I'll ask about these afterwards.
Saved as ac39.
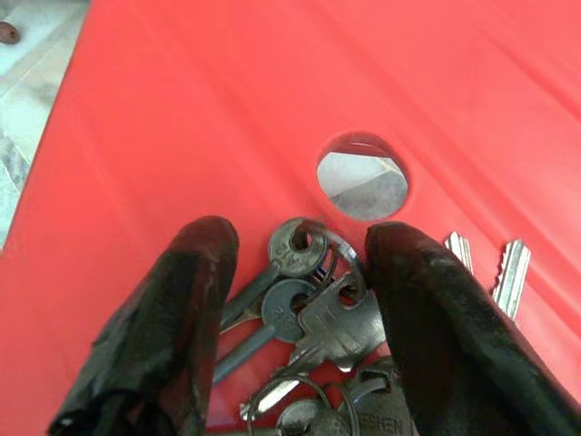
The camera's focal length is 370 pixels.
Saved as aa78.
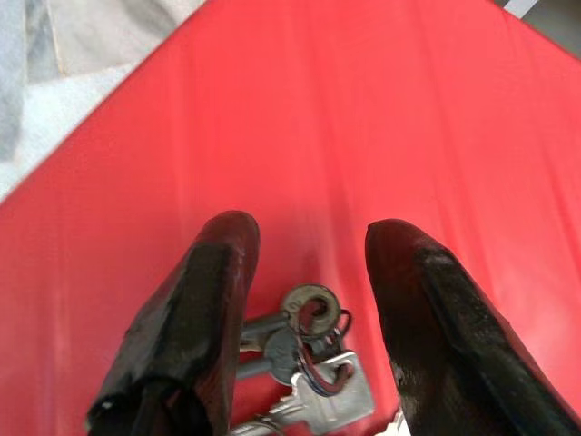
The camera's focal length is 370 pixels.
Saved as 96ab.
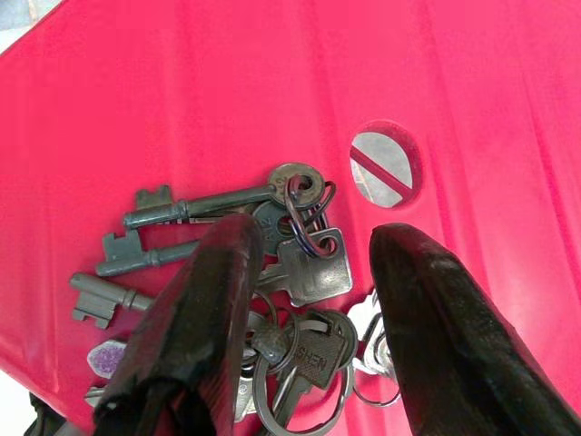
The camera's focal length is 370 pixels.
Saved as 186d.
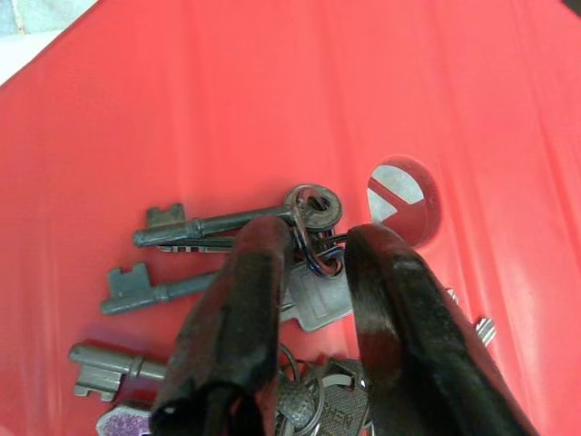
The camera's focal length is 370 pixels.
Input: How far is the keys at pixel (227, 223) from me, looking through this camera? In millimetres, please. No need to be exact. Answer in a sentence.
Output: The camera is 113 millimeters from the keys at pixel (227, 223).
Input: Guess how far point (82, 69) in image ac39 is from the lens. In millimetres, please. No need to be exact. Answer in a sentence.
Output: The depth is 146 millimeters.
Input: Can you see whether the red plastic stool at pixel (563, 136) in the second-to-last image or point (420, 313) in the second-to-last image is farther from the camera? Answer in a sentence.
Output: The red plastic stool at pixel (563, 136) in the second-to-last image sits farther back.
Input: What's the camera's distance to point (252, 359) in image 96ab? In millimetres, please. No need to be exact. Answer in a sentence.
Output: Point (252, 359) in image 96ab sits about 111 millimeters away.
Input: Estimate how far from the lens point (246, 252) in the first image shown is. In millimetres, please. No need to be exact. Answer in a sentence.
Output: Point (246, 252) in the first image shown sits about 117 millimeters away.
